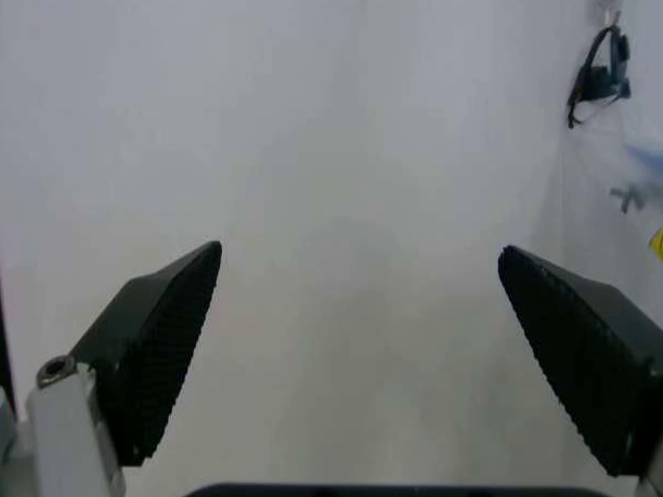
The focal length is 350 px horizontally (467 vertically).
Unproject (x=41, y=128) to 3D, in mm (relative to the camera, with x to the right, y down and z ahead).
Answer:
(-386, -120, 465)

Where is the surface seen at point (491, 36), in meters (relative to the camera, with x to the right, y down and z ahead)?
(0.195, -0.194, 0.429)

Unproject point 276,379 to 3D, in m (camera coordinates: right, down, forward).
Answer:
(-0.077, 0.139, 0.495)

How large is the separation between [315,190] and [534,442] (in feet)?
1.333

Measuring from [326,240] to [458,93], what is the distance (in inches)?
8.52

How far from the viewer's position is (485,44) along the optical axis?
43.0 cm

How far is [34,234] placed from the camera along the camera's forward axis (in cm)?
48.4

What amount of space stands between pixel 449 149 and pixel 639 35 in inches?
9.52

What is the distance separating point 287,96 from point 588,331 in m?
0.413

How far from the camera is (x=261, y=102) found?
44.9 cm

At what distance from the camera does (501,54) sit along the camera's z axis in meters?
0.431

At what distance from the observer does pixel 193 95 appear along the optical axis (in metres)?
0.451

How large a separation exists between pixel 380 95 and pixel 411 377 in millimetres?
285

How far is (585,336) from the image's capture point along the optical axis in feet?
0.282

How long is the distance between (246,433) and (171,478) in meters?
0.130

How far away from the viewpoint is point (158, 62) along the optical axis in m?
0.448

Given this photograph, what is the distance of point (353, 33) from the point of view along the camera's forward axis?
434 mm

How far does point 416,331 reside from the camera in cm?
47.9
